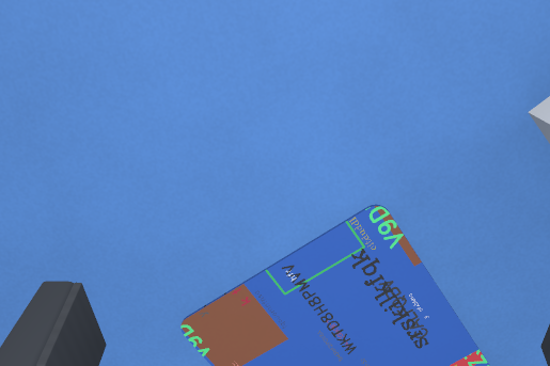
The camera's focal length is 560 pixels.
* **the spot at pixel (425, 157) horizontal offset from tool tip:** Right by 2.1cm.
* **the spot at pixel (527, 187) forward separation from fingertips along the gripper's axis:** 3.0cm.
